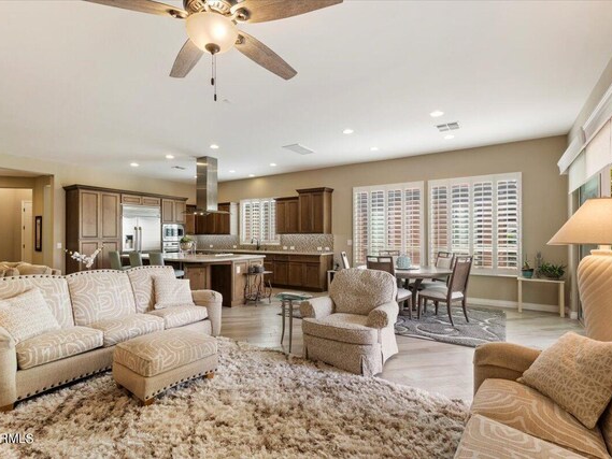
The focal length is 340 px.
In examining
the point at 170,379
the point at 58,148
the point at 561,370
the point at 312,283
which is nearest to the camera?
the point at 561,370

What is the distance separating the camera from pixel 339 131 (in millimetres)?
5335

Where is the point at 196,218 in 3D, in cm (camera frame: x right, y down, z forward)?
(-344, -34, 1042)

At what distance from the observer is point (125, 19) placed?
253 centimetres

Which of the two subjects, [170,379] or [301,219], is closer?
[170,379]

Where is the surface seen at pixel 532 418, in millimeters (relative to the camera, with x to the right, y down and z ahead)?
(1045, 872, 1563)

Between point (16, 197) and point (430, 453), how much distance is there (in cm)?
1132

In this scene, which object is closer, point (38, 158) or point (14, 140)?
point (14, 140)

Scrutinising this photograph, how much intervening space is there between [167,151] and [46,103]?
2.40 m

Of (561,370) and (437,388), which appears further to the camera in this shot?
(437,388)

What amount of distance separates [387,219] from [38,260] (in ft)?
26.6

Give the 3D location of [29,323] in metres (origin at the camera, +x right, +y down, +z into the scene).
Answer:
(-2.32, 0.78, 2.77)

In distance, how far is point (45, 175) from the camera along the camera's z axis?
740 cm

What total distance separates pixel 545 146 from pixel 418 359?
457 cm

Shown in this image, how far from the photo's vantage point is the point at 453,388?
9.44 feet

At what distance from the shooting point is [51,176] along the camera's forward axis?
24.0 ft

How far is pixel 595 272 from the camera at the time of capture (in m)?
2.24

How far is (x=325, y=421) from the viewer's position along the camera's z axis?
91.2 inches

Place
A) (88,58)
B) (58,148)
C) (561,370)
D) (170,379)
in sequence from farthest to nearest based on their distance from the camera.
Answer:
(58,148) > (88,58) > (170,379) > (561,370)

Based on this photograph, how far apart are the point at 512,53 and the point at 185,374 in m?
4.00

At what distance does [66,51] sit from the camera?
2940mm

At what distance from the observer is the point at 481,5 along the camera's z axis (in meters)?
2.43

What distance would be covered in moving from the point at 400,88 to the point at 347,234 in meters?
4.51
